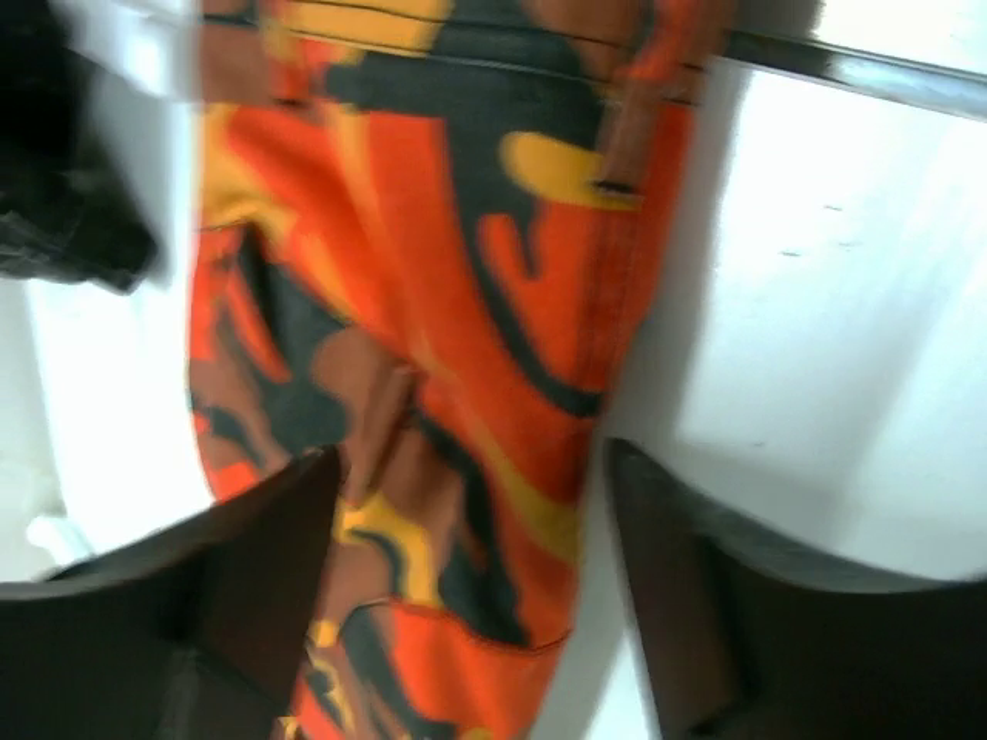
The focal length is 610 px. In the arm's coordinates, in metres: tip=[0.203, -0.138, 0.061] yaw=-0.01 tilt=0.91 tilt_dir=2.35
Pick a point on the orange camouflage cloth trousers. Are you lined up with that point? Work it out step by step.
Orange camouflage cloth trousers: at (440, 178)
Where the gripper would land, going straight down: (477, 451)
Gap right in the image: about -0.006 m
Gap up in the image: about 0.064 m
Image right, in the arm's axes = (cos(yaw), sin(yaw)) = (cos(-0.01), sin(-0.01)) = (1.000, -0.010)
Image up, in the arm's axes = (-sin(yaw), cos(yaw)) = (0.010, 1.000)
Move = gap right * image right + gap up * image up = -0.006 * (1.000, -0.010) + 0.064 * (0.010, 1.000) = (-0.005, 0.064) m
Goal = tip + move = (0.203, -0.138) + (-0.005, 0.064) = (0.198, -0.074) m
Length of the move = sqrt((-0.005)^2 + 0.064^2) = 0.064 m
Lined up (within 0.02 m)? 0.064 >= 0.02, so no
